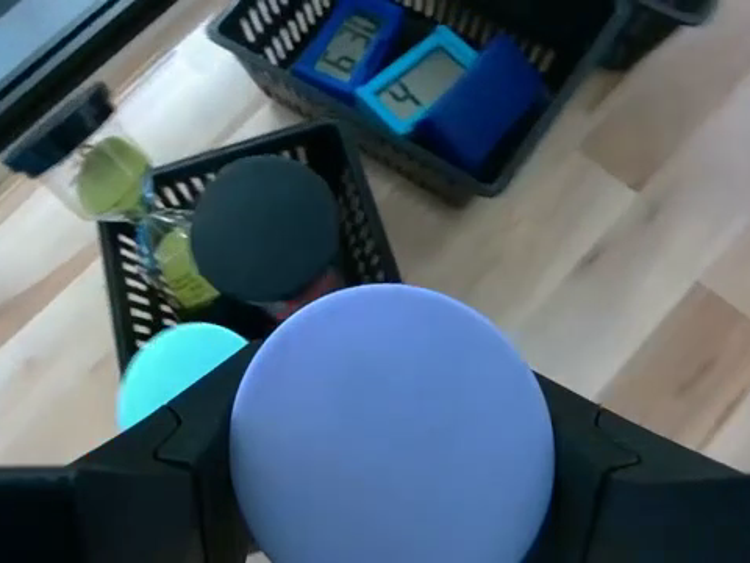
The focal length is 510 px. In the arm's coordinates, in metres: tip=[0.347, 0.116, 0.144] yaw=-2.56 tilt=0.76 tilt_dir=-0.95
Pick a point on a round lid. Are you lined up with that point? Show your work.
Round lid: pixel (263, 236)
Spot straight below the gripper: (364, 374)
Gap right in the image ~ -0.028 m
Gap up in the image ~ 0.047 m
Image right, in the arm's axes = (cos(yaw), sin(yaw)) = (cos(-2.56), sin(-2.56)) = (-0.836, -0.549)
Image up, in the arm's axes = (-sin(yaw), cos(yaw)) = (0.549, -0.836)
Move = gap right * image right + gap up * image up = -0.028 * (-0.836, -0.549) + 0.047 * (0.549, -0.836) = (0.049, -0.024) m
Target = tip + move = (0.347, 0.116) + (0.049, -0.024) = (0.396, 0.092) m
Distance to move = sqrt(0.049**2 + (-0.024)**2) = 0.055 m
Lined up (within 0.02 m)? 0.055 >= 0.02, so no
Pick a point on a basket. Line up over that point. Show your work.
Basket: pixel (311, 143)
Spot straight below the gripper: (364, 374)
Gap right in the image ~ -0.016 m
Gap up in the image ~ 0.118 m
Image right, in the arm's axes = (cos(yaw), sin(yaw)) = (cos(-2.56), sin(-2.56)) = (-0.836, -0.549)
Image up, in the arm's axes = (-sin(yaw), cos(yaw)) = (0.549, -0.836)
Move = gap right * image right + gap up * image up = -0.016 * (-0.836, -0.549) + 0.118 * (0.549, -0.836) = (0.078, -0.090) m
Target = tip + move = (0.347, 0.116) + (0.078, -0.090) = (0.425, 0.026) m
Distance to move = sqrt(0.078**2 + (-0.090)**2) = 0.119 m
Lined up before the move (within 0.02 m)? 0.119 >= 0.02, so no
